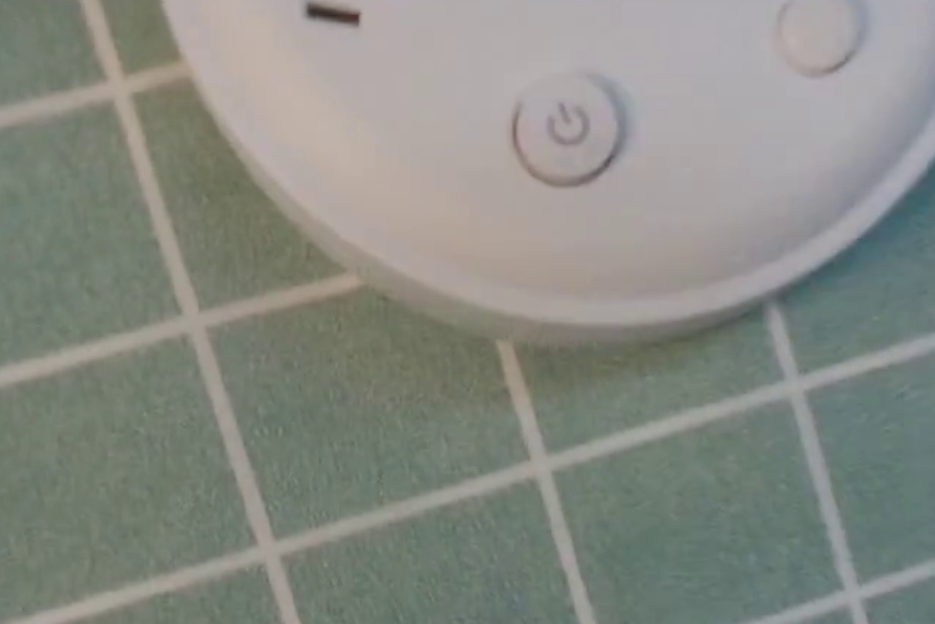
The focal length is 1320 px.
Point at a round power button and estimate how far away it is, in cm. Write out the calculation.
Pixel: (569, 128)
Endpoints: (567, 74), (567, 186)
Apparent size = 186 - 74 = 112 px
Real size: about 1.5 cm
Depth = focal length * real size / apparent size = 1320 * 1.5 / 112 = 17.7 cm
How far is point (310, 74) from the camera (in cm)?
18.2
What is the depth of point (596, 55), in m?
0.187
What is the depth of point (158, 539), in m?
0.212
